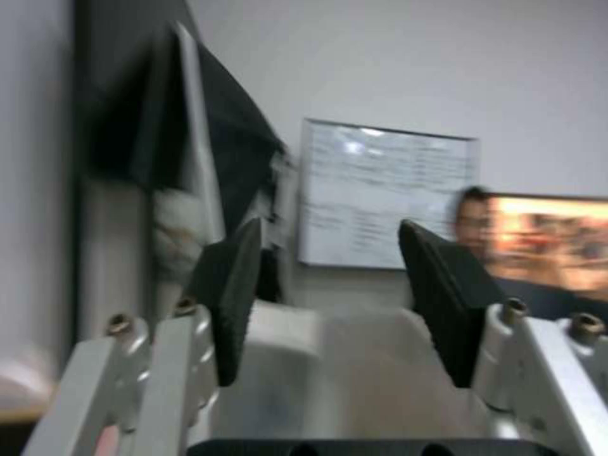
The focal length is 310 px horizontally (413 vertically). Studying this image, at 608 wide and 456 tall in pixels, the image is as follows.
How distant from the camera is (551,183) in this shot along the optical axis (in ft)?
8.928

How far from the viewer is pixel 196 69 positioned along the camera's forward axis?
1.084 meters

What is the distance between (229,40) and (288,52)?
1.554ft

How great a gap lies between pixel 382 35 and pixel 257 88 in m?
1.092

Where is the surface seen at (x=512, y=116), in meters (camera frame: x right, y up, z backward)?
(1.821, 0.734, -2.659)

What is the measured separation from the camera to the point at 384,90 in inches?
100.15

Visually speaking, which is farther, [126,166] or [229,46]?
[229,46]

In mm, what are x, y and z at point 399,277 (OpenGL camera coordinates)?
(851, -335, -2739)

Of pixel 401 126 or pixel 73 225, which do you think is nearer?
pixel 73 225

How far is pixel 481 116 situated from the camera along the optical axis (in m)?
2.632

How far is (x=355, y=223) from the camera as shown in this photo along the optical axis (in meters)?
2.483

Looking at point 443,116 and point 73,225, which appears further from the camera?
point 443,116

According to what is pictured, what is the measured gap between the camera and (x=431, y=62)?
2582mm

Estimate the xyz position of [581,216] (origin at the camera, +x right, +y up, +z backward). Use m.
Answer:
(0.943, 0.030, -1.035)

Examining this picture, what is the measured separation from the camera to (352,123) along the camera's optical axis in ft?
8.294

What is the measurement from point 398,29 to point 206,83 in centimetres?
202.5

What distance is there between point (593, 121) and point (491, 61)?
1048 millimetres

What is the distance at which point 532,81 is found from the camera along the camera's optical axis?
267.1 centimetres

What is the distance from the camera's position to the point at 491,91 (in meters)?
2.635

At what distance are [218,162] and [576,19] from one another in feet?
11.059

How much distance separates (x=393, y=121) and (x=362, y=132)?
1.046 feet
